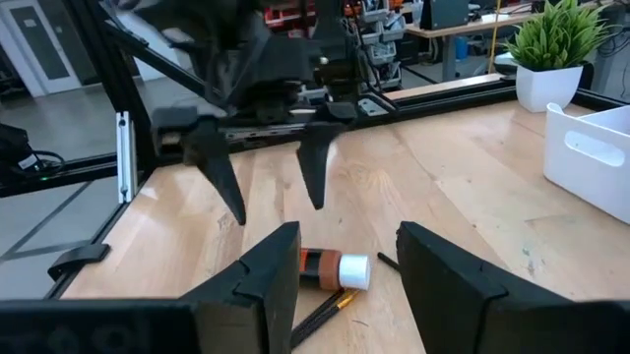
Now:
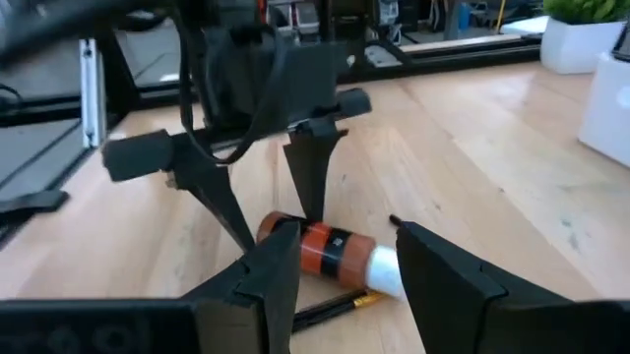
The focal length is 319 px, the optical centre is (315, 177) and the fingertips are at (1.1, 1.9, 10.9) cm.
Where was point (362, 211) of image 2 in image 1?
[355, 250]
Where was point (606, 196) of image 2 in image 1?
[566, 227]
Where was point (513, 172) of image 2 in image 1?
[485, 209]
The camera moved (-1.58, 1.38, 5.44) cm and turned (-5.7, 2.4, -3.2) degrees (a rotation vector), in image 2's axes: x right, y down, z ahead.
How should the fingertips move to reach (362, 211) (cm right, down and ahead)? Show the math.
In image 1: (355, 250)
Lens distortion: small
Without the rotation = (355, 250) rotated by (5.7, -2.4, 3.2) degrees = (338, 219)
Parallax in x = 338 - 362 = -24 px
Pixels from centre = 338 - 315 = 23 px
Depth = (focal length * move right - pixels from centre * move ahead) / parallax = (319 * (-1.58) - 23 * 5.44) / (-24) = (-504.02 - 125.12) / (-24) = -629.14 / (-24) = 26.2 cm
Right of the camera = (x - centre x) * depth / focal length = (362 - 315) * 26.2 / 319 = 3.9 cm
Down from the camera = (y - centre y) * depth / focal length = (211 - 177) * 26.2 / 319 = 2.8 cm
Offset = (right, down, depth) - fingertips = (3.9, 2.8, 26.2) - (1.1, 1.9, 10.9) = (2.8, 0.9, 15.3) cm
Between the fingers? no
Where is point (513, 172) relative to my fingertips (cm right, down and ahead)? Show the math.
In image 1: (485, 209)
Lens distortion: small
Without the rotation = (485, 209) rotated by (5.7, -2.4, 3.2) degrees = (466, 186)
Parallax in x = 466 - 513 = -47 px
Pixels from centre = 466 - 315 = 151 px
Depth = (focal length * move right - pixels from centre * move ahead) / parallax = (319 * (-1.58) - 151 * 5.44) / (-47) = (-504.02 - 821.44) / (-47) = -1325.46 / (-47) = 28.2 cm
Right of the camera: about 17.7 cm
Down from the camera: about -0.4 cm
Offset = (right, down, depth) - fingertips = (17.7, -0.4, 28.2) - (1.1, 1.9, 10.9) = (16.6, -2.3, 17.3) cm
Between the fingers? no
